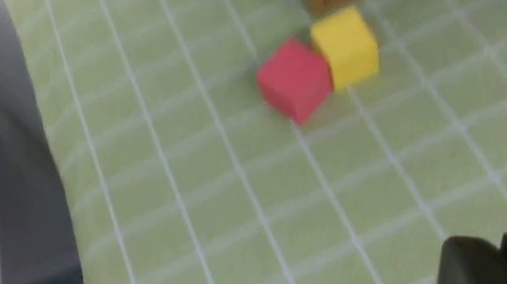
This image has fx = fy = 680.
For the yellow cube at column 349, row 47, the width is 3.5 centimeters.
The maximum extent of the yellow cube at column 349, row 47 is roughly 5.1 centimeters.
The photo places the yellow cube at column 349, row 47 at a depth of 47.1 centimeters.
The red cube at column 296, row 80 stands 3.7 centimeters high.
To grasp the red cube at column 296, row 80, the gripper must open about 5.0 centimeters.
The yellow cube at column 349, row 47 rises 3.7 centimeters from the table.
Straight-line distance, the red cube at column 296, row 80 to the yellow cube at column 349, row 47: 4.3 centimeters.
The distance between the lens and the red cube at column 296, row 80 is 46.9 centimeters.
